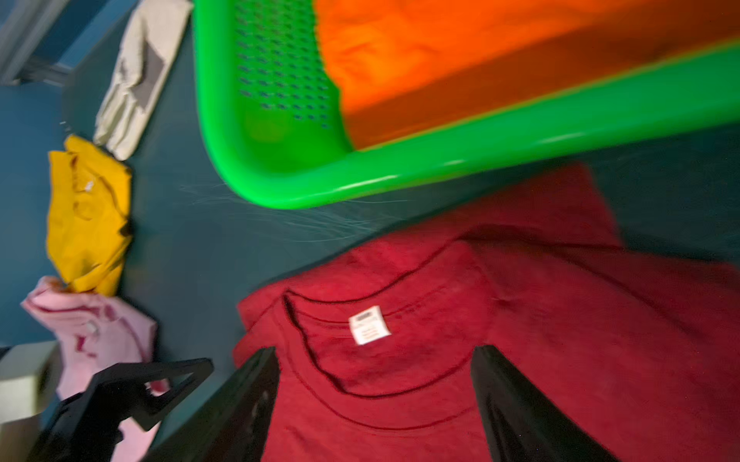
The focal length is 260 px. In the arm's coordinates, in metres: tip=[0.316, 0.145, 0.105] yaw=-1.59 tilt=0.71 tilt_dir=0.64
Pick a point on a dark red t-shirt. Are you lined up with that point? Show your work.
Dark red t-shirt: pixel (615, 324)
Spot straight below the gripper: (432, 314)
Error right in the image: about 0.092 m
Error up in the image: about 0.007 m, ignoring height (the point only appears below the landing spot because of the viewpoint)
Image right, in the arm's axes = (cos(yaw), sin(yaw)) = (cos(-1.59), sin(-1.59)) = (-0.019, -1.000)
Image up, in the arm's axes = (-sin(yaw), cos(yaw)) = (1.000, -0.019)
Move = error right * image right + error up * image up = 0.092 * (-0.019, -1.000) + 0.007 * (1.000, -0.019) = (0.005, -0.092) m
New position = tip + move = (0.316, 0.145) + (0.005, -0.092) = (0.321, 0.053) m
Distance to move = sqrt(0.005^2 + (-0.092)^2) = 0.092 m
Lined up (within 0.02 m)? 0.092 >= 0.02, so no
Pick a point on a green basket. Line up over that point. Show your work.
Green basket: pixel (273, 111)
Spot straight below the gripper: (432, 314)
Error right in the image: about -0.083 m
Error up in the image: about 0.121 m
Image right, in the arm's axes = (cos(yaw), sin(yaw)) = (cos(-1.59), sin(-1.59)) = (-0.019, -1.000)
Image up, in the arm's axes = (-sin(yaw), cos(yaw)) = (1.000, -0.019)
Move = error right * image right + error up * image up = -0.083 * (-0.019, -1.000) + 0.121 * (1.000, -0.019) = (0.123, 0.081) m
New position = tip + move = (0.316, 0.145) + (0.123, 0.081) = (0.439, 0.226) m
Distance to move = sqrt(0.123^2 + 0.081^2) = 0.147 m
Lined up to begin with (within 0.02 m)? 0.147 >= 0.02, so no
